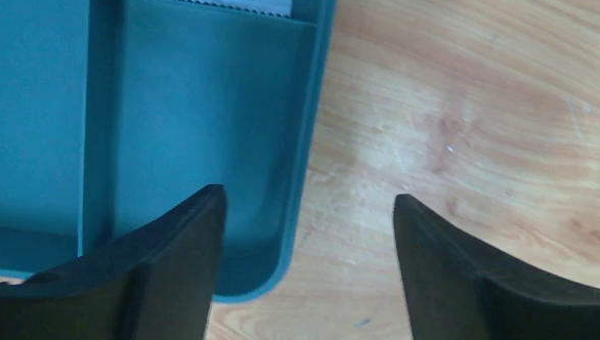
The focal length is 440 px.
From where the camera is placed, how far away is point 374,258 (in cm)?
20.1

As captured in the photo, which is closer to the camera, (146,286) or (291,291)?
(146,286)

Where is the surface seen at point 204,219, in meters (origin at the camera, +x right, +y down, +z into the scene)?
(-0.025, 0.013, 0.118)

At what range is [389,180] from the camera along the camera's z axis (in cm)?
18.9

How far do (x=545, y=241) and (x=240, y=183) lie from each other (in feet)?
0.461

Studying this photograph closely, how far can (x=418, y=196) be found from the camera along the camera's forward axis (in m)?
0.192

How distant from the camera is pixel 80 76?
170 mm

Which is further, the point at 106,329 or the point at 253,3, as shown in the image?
the point at 253,3

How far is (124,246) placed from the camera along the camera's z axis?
0.094 metres

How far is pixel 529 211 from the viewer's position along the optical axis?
0.195 metres

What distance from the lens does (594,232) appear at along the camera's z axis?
0.656 feet

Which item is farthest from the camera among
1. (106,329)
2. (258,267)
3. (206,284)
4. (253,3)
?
(258,267)

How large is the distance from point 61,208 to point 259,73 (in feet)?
0.334

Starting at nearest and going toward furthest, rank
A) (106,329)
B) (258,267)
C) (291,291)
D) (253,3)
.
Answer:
1. (106,329)
2. (253,3)
3. (258,267)
4. (291,291)

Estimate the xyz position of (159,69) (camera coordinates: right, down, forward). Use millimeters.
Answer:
(-54, -39, 170)

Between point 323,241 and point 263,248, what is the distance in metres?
0.026

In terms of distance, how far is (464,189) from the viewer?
191 mm

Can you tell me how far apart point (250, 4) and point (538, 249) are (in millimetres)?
166

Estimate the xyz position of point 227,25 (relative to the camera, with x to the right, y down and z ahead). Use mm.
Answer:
(-27, -55, 166)

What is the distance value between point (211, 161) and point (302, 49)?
0.193 ft

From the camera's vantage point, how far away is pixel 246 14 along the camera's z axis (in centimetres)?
15.9

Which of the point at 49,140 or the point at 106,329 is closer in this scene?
the point at 106,329
